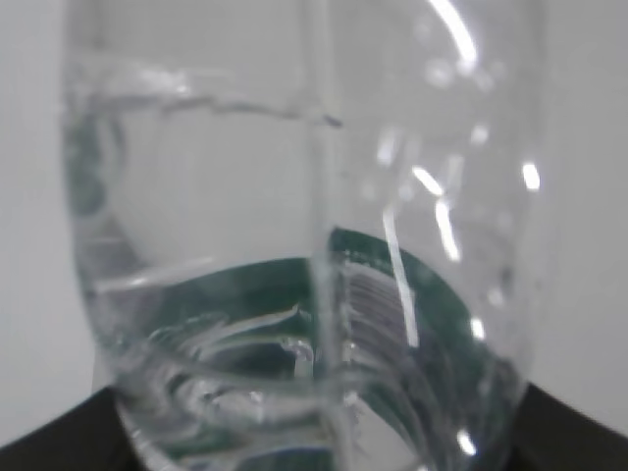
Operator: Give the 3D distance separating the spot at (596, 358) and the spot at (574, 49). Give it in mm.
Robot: 216 mm
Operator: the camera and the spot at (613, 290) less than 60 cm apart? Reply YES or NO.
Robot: YES
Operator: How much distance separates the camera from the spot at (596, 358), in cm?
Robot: 32.4 cm
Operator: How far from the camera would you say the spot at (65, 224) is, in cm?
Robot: 41.6 cm
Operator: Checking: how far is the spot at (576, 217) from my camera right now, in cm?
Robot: 33.8 cm
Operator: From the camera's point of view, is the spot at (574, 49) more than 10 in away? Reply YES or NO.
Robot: YES
